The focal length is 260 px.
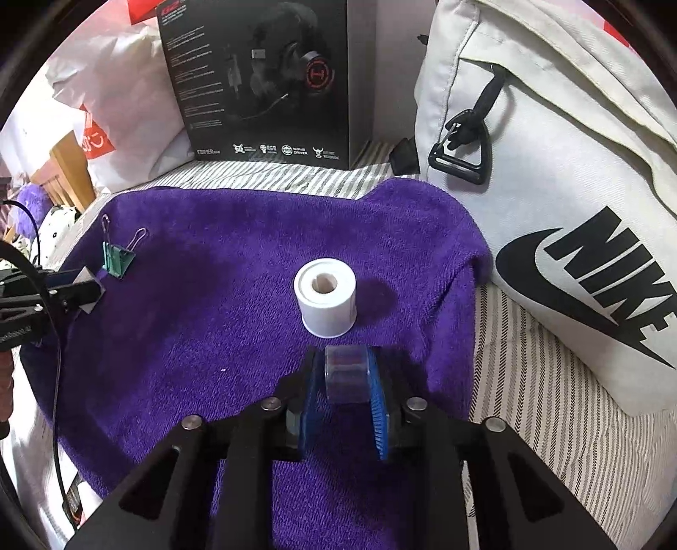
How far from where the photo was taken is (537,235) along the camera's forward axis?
0.335 ft

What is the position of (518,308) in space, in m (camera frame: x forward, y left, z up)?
(0.147, -0.118, -0.014)

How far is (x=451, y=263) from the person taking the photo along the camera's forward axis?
0.396 ft

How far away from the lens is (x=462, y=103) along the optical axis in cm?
9.9

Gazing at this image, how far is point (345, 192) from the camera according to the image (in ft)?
0.719

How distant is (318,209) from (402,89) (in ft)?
0.643

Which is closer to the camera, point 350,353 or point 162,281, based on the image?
point 350,353

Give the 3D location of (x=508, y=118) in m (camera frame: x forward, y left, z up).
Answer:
(0.085, -0.078, 0.081)

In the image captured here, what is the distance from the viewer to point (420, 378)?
11.9cm

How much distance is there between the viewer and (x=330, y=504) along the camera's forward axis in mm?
87

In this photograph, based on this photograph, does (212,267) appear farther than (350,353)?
Yes

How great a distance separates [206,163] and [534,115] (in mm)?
336

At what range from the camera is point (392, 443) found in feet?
0.200

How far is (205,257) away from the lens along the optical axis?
0.170 m

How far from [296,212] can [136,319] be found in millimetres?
139

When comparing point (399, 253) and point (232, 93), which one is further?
point (232, 93)

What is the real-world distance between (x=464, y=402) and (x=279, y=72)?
26.3 centimetres

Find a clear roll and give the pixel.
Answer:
(347, 375)
